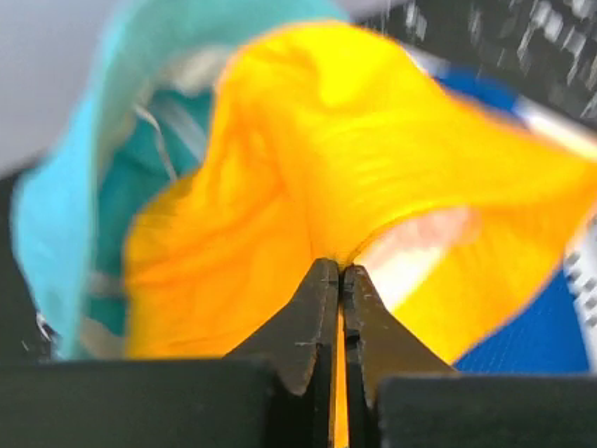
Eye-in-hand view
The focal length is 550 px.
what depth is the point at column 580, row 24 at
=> That's 42.3 centimetres.
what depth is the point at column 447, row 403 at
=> That's 3.2 centimetres.
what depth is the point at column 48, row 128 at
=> That's 47.3 centimetres.
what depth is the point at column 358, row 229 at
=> That's 14.9 centimetres.
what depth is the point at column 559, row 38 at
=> That's 42.3 centimetres.
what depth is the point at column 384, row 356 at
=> That's 8.4 centimetres.
